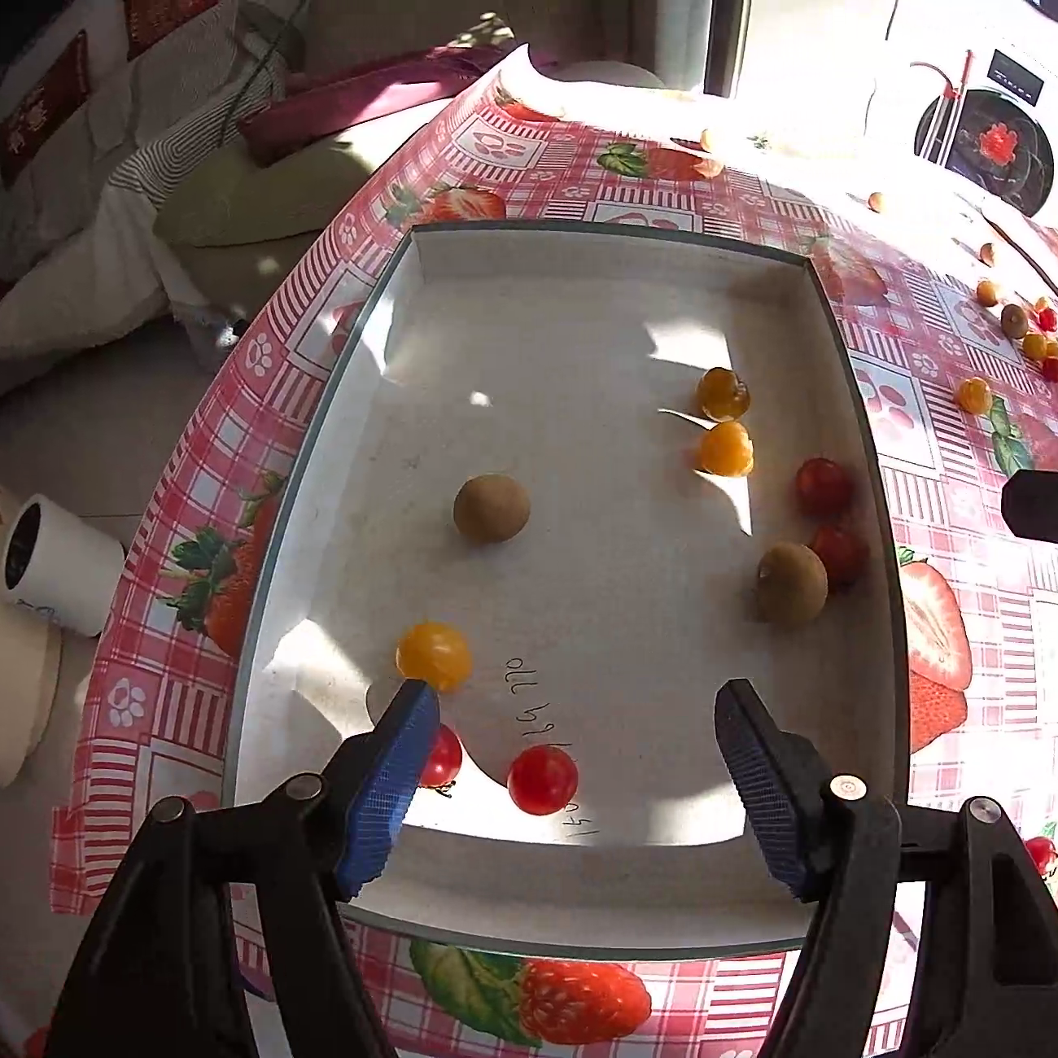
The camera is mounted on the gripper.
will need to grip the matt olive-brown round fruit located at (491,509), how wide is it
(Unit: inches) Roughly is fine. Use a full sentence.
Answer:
From the image, the width of the matt olive-brown round fruit located at (491,509) is estimated at 1 inch.
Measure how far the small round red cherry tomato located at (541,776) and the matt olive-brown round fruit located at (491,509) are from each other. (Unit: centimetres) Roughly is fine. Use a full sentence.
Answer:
The 3D distance between the small round red cherry tomato located at (541,776) and the matt olive-brown round fruit located at (491,509) comes to 9 centimetres.
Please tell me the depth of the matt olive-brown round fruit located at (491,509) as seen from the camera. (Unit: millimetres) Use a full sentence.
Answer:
The distance from the camera to the matt olive-brown round fruit located at (491,509) is 163 millimetres.
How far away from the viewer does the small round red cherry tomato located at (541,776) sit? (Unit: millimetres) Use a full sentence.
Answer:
The range from the camera to the small round red cherry tomato located at (541,776) is 138 millimetres.
